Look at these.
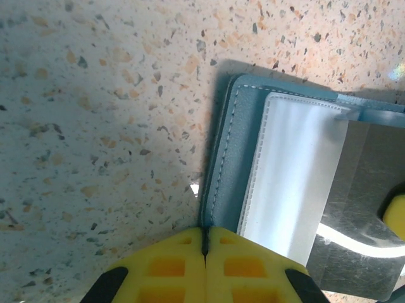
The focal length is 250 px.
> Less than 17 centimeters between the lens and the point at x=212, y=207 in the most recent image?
Yes
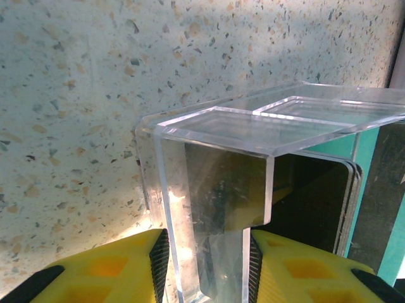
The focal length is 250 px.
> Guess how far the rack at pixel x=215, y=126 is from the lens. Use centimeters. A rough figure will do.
9 centimeters
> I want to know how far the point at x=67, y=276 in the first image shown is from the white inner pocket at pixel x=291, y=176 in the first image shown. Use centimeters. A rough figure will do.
8 centimeters
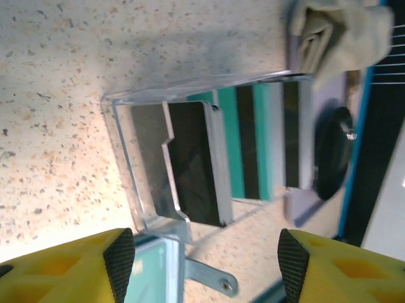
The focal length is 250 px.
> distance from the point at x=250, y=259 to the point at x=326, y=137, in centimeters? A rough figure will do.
21 centimeters
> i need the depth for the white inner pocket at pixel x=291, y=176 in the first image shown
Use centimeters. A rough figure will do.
10 centimeters
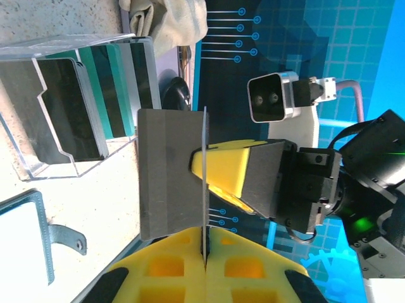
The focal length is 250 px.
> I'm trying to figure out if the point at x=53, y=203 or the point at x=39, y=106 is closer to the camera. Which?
The point at x=39, y=106
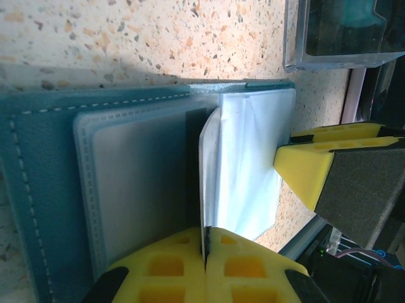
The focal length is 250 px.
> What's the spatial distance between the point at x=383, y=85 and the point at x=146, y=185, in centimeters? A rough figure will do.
45 centimeters
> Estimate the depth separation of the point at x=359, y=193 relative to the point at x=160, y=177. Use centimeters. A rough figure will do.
4 centimeters
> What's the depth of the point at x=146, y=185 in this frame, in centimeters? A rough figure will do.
8 centimeters
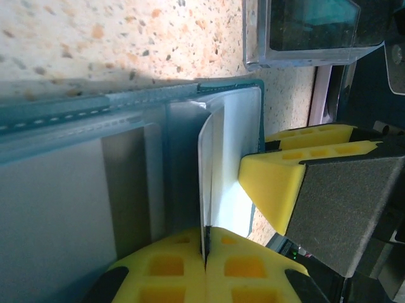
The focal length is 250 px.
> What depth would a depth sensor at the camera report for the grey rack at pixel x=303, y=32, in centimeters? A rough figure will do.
12 centimeters
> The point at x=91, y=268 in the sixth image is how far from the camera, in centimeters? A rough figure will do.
7 centimeters
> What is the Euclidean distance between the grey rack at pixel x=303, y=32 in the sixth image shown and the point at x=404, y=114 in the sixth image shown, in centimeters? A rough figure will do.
51 centimeters
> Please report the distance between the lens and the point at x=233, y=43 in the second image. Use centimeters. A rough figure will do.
10 centimeters
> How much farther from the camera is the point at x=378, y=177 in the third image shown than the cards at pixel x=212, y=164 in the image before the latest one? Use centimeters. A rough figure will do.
43 centimeters
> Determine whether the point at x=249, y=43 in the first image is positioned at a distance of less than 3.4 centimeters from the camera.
No
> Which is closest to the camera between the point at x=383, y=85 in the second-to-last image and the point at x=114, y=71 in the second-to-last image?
The point at x=114, y=71 in the second-to-last image
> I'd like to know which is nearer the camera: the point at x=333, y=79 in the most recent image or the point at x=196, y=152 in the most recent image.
The point at x=196, y=152 in the most recent image
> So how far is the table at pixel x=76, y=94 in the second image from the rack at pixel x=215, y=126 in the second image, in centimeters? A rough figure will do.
5 centimeters
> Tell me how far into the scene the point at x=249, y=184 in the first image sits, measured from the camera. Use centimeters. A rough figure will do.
9 centimeters
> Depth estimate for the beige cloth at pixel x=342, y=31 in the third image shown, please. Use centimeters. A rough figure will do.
25 centimeters
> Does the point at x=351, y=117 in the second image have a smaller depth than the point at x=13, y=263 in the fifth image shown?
No
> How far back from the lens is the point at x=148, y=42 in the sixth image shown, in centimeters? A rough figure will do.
7 centimeters
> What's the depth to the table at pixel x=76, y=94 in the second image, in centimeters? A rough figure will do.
7 centimeters
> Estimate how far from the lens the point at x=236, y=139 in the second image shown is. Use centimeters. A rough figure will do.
8 centimeters
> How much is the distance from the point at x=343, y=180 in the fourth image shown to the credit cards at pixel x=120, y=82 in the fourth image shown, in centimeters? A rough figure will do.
23 centimeters
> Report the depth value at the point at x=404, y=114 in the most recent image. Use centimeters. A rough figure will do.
49 centimeters
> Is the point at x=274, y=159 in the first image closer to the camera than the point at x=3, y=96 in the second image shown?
No
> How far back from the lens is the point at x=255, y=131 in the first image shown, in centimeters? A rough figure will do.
9 centimeters
